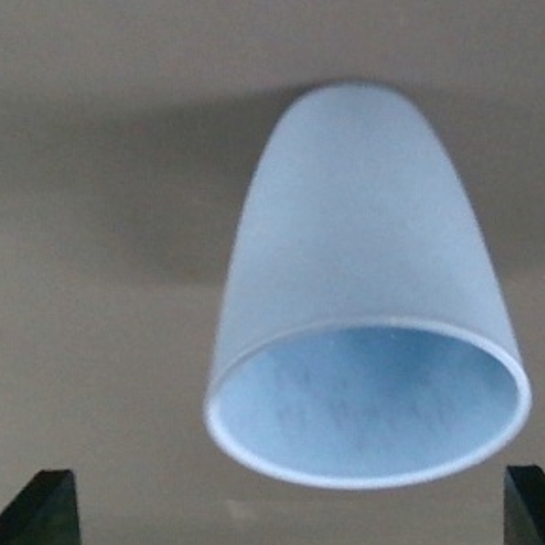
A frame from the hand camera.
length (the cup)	4.5 in
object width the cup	2.9 in
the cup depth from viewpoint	6.2 in
